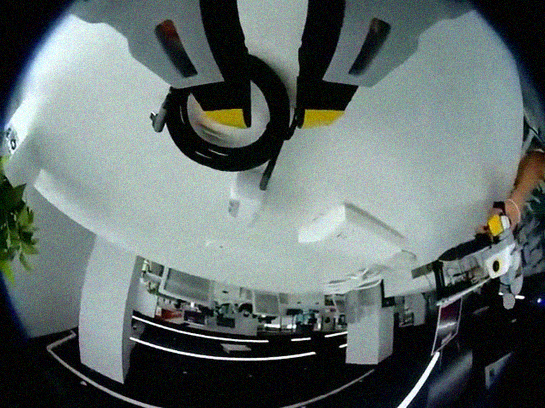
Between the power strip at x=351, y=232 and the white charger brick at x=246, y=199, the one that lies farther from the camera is the power strip.
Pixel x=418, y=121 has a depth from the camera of 112 millimetres.
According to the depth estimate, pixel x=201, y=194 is 237 millimetres from the camera.
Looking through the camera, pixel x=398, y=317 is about 3333 millimetres away.
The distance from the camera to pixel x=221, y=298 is 2451 millimetres.
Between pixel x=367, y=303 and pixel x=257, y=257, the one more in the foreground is pixel x=257, y=257.
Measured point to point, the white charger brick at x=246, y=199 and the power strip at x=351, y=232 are 150 millimetres apart.
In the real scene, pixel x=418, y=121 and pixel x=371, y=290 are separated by 4472 millimetres, point to point.
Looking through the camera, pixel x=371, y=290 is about 3428 millimetres away.
